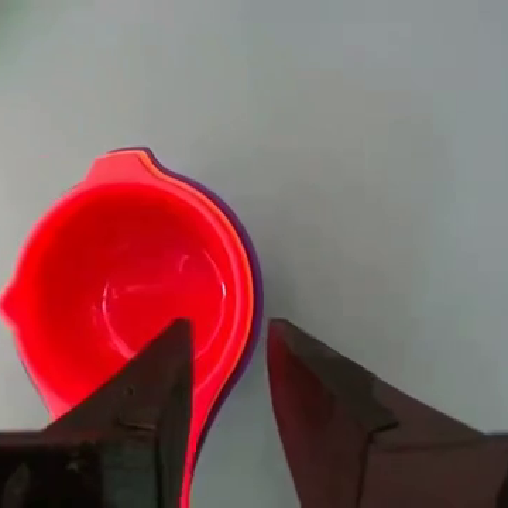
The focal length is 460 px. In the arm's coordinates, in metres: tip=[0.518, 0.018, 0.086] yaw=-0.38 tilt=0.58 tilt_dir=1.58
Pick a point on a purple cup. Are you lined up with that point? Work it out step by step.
Purple cup: at (257, 289)
Going straight down, the gripper lands at: (242, 338)
Gap right in the image ≈ 0.004 m
Gap up in the image ≈ 0.014 m
Image right, in the arm's axes = (cos(yaw), sin(yaw)) = (cos(-0.38), sin(-0.38)) = (0.929, -0.371)
Image up, in the arm's axes = (-sin(yaw), cos(yaw)) = (0.371, 0.929)
Move = gap right × image right + gap up × image up = 0.004 × (0.929, -0.371) + 0.014 × (0.371, 0.929) = (0.009, 0.012) m
New position = tip + move = (0.518, 0.018) + (0.009, 0.012) = (0.527, 0.030) m
Distance to move = √(0.009² + 0.012²) = 0.015 m
Lined up (within 0.02 m)? 0.015 < 0.02, so yes
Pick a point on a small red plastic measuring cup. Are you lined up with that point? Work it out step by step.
Small red plastic measuring cup: at (122, 289)
Going straight down, the gripper lands at: (242, 338)
Gap right in the image ≈ -0.048 m
Gap up in the image ≈ 0.018 m
Image right, in the arm's axes = (cos(yaw), sin(yaw)) = (cos(-0.38), sin(-0.38)) = (0.929, -0.371)
Image up, in the arm's axes = (-sin(yaw), cos(yaw)) = (0.371, 0.929)
Move = gap right × image right + gap up × image up = -0.048 × (0.929, -0.371) + 0.018 × (0.371, 0.929) = (-0.038, 0.035) m
New position = tip + move = (0.518, 0.018) + (-0.038, 0.035) = (0.480, 0.053) m
Distance to move = √((-0.038)² + 0.035²) = 0.052 m
Lined up (within 0.02 m)? 0.052 ≥ 0.02, so no
